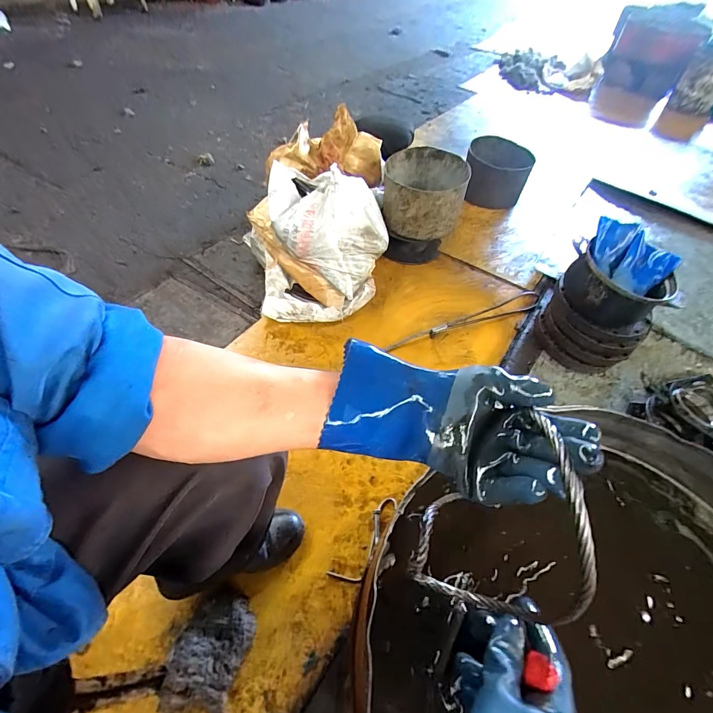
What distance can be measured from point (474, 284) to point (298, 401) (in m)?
1.117

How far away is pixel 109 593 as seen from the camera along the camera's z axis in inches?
13.56

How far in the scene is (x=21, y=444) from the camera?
233mm

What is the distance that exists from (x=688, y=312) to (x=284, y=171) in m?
1.355

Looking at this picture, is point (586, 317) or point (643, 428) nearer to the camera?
point (643, 428)

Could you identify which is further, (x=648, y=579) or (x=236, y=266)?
(x=236, y=266)

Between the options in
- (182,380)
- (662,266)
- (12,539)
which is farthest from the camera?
(662,266)

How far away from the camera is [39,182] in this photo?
137.6cm

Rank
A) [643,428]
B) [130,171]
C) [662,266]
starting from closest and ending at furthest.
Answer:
[643,428] → [662,266] → [130,171]

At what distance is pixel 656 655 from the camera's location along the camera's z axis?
0.422m

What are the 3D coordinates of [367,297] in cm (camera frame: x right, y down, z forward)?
(3.7, -19.1, 119.8)

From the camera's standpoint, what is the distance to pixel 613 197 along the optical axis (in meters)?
1.558

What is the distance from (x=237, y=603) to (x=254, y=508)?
45.6cm

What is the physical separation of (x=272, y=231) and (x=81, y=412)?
0.965 meters

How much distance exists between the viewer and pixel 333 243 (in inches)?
45.01

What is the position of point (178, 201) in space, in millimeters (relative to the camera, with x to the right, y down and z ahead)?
(-707, -617, 1460)

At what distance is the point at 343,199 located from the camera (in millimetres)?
1104

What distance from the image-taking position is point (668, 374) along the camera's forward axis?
1.036 meters

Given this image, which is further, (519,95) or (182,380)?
(519,95)

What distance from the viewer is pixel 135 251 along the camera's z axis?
50.30 inches

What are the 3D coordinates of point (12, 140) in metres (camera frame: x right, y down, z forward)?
(-1.405, -0.882, 1.503)

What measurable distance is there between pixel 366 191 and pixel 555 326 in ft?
2.292

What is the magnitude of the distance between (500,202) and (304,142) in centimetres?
83.7
